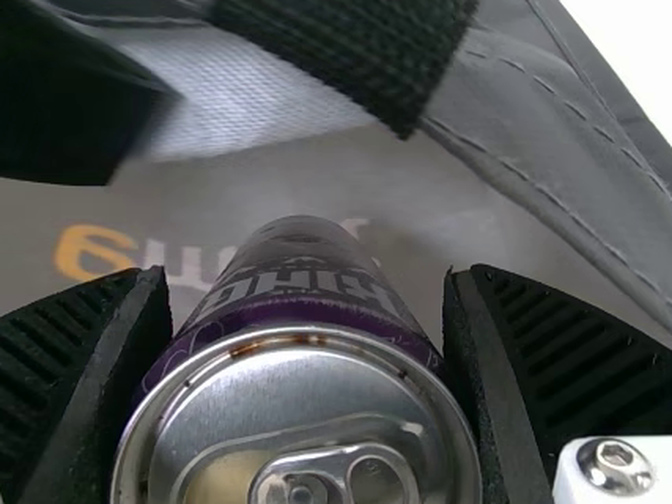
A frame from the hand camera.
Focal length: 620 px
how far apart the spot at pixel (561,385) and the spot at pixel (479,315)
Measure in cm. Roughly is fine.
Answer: around 2 cm
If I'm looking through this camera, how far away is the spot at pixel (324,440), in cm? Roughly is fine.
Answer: around 9 cm
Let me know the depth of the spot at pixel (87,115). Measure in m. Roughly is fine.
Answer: around 0.11 m
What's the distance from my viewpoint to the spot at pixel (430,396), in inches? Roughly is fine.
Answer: around 4 in
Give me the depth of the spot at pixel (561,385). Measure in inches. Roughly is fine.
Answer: around 3 in
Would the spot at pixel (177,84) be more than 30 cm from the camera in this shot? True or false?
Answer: false
